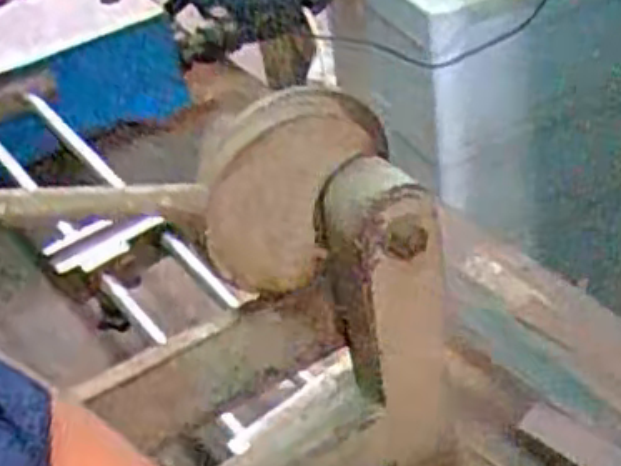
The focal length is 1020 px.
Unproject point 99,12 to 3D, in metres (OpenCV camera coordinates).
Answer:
(-0.195, -0.208, 0.998)

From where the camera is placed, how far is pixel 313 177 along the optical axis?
1.740 feet

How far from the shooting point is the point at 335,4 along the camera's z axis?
3.566ft

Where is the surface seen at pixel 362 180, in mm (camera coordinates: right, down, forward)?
(27, -27, 528)

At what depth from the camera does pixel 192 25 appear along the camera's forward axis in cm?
113.7

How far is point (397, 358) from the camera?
0.589m

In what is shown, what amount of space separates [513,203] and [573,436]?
2.064 ft

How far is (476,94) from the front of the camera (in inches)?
42.35

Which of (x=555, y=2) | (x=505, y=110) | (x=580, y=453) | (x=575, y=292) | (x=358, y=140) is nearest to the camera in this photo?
(x=358, y=140)

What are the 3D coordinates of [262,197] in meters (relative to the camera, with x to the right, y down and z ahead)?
(-0.024, -0.019, 0.534)

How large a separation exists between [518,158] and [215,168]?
2.254 ft

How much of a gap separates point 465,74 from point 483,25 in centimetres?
5.5

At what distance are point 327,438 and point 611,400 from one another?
17.5cm

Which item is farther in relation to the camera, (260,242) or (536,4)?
(536,4)

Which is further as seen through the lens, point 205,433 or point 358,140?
point 205,433

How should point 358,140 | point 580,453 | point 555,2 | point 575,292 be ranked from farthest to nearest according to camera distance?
point 555,2
point 575,292
point 580,453
point 358,140

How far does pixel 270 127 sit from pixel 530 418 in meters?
0.244

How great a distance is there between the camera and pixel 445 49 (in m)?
1.052

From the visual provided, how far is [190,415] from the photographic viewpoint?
0.582 metres

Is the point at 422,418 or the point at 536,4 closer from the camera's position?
the point at 422,418

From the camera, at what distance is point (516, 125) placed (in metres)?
1.105

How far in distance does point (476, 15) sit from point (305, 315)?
0.561 metres

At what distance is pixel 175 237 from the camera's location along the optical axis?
2.410 feet
